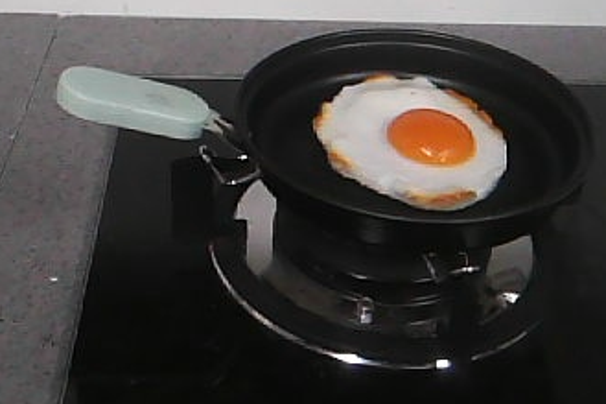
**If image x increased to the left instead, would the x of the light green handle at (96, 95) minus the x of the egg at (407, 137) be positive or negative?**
positive

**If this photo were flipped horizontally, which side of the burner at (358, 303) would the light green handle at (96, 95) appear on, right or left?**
right

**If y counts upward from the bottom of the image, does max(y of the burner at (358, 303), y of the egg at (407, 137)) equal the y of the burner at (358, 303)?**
no

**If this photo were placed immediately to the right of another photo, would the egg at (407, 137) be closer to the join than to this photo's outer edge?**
no

